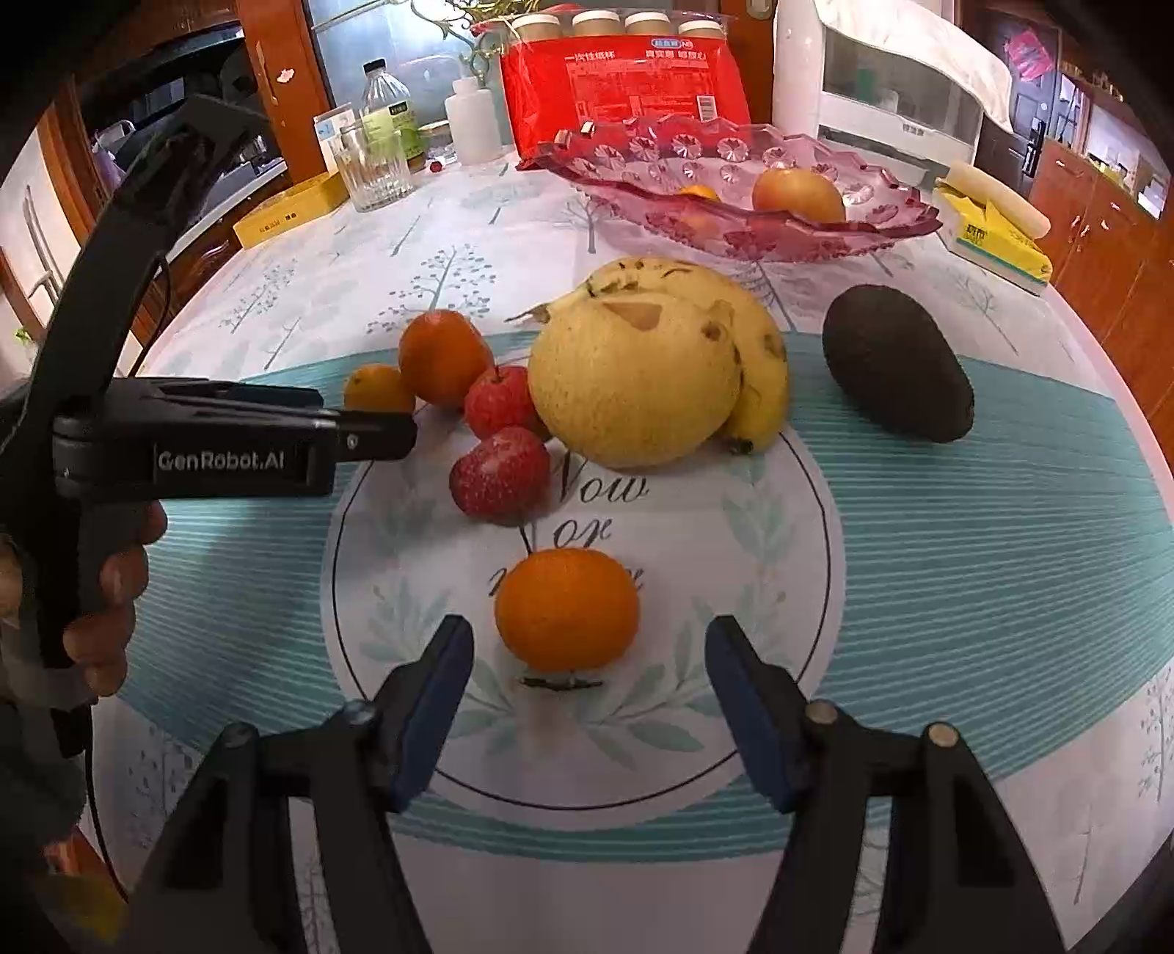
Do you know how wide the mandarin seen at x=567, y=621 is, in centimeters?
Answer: 3.9 centimetres.
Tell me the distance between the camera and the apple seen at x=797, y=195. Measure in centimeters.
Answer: 20.7 centimetres.
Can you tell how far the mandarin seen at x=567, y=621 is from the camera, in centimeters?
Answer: 11.1 centimetres.
